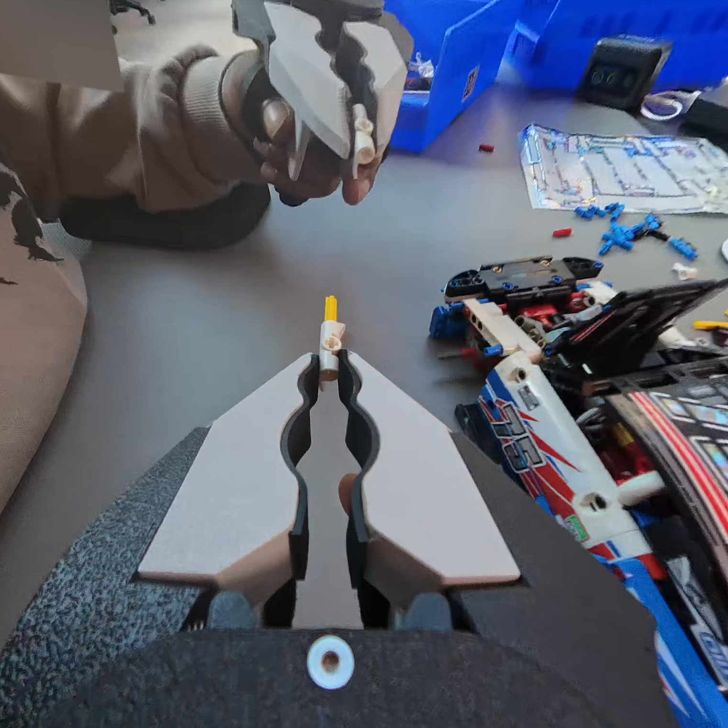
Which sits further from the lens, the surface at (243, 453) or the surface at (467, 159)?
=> surface at (467, 159)
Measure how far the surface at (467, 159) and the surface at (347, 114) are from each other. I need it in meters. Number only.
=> 0.325
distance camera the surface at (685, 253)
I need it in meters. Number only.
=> 0.332
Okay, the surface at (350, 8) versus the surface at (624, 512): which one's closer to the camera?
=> surface at (624, 512)
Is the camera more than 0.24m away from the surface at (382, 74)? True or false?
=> false
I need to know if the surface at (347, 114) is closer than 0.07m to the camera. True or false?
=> false
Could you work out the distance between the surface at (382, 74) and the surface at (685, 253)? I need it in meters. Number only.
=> 0.290
